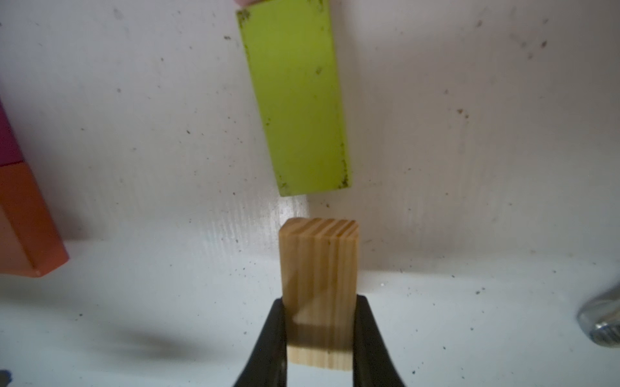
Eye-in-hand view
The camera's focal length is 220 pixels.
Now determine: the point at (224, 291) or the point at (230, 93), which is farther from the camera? the point at (224, 291)
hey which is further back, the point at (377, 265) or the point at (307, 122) the point at (377, 265)
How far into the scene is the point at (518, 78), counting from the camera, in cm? around 8.2 centimetres
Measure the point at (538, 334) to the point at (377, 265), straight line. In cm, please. around 9.7 centimetres
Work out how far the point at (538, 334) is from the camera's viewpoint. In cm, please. around 11.8 centimetres
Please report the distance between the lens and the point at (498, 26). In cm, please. around 7.7 centimetres
